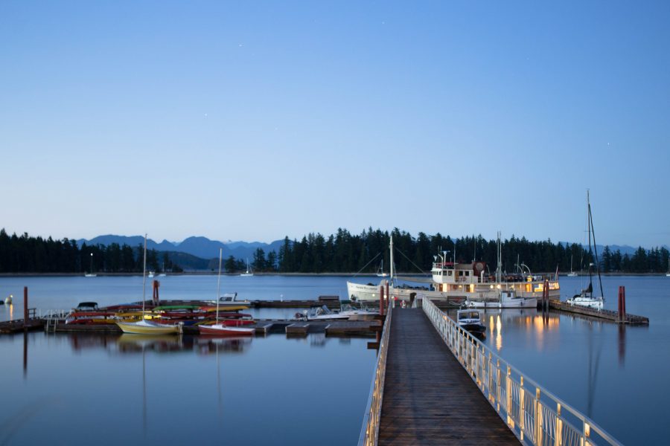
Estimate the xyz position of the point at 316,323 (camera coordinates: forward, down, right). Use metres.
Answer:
(48.06, 8.37, -1.51)

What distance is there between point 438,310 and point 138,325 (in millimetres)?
27324

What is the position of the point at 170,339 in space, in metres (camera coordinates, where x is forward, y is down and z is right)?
(45.31, 9.12, -12.90)

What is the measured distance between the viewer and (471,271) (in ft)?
239

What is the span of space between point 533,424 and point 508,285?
6539 centimetres

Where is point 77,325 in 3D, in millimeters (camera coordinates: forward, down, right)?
(48719, 8613, -21705)

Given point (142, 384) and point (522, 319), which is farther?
point (522, 319)

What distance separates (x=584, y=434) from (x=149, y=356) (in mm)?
35482

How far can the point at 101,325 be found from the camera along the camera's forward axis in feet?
160

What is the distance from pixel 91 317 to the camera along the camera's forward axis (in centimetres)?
5088

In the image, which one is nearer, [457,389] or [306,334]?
[457,389]

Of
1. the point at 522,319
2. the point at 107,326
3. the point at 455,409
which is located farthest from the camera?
the point at 522,319

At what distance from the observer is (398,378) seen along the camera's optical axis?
17.1 meters

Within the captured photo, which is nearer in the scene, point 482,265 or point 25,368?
point 25,368

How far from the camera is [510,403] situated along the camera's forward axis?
12508 millimetres

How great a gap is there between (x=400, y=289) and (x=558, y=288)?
2419cm

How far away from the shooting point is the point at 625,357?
3859 centimetres

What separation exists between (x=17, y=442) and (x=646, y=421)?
24741mm

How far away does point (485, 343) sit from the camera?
42.6m

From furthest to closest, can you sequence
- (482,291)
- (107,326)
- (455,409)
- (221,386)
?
(482,291) > (107,326) > (221,386) > (455,409)

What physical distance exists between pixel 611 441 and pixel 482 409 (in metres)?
6.53

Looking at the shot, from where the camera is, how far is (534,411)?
11.0 m

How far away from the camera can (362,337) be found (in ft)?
145
